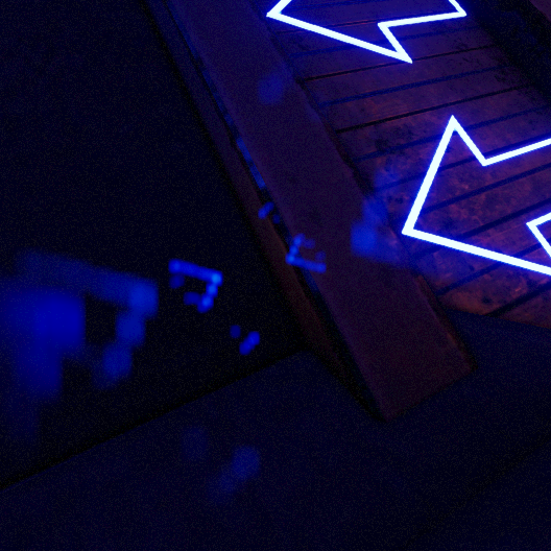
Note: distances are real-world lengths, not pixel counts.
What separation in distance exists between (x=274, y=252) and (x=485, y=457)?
85 cm

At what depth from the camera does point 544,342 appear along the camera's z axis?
1174 mm

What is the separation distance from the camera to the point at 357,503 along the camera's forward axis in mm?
821

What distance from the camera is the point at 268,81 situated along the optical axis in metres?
1.35

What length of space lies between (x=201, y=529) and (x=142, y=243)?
0.94 m

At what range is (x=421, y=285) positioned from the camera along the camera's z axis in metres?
1.17

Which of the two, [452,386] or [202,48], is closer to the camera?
[452,386]

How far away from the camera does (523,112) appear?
6.65 feet

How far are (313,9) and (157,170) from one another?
1.45 m

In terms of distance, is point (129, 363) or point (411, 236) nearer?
point (129, 363)

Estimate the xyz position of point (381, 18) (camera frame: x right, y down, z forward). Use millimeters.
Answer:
(649, -1597, 2067)

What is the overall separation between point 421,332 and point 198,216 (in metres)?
0.94

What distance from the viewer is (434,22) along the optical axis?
7.13ft

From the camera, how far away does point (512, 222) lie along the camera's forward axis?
1688 mm

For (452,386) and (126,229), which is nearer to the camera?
(452,386)

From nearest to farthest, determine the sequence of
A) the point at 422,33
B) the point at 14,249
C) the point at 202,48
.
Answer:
the point at 14,249
the point at 202,48
the point at 422,33

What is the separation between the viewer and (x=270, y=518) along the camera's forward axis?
0.81 metres

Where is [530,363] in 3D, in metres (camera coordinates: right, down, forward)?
(0.80, 0.28, 1.11)

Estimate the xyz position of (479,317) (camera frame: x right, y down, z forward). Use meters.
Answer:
(0.76, 0.16, 1.31)

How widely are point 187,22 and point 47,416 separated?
1.59 meters

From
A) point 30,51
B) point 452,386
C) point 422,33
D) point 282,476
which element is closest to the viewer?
point 282,476

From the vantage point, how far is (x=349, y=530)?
78 centimetres

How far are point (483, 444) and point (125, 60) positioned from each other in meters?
2.08
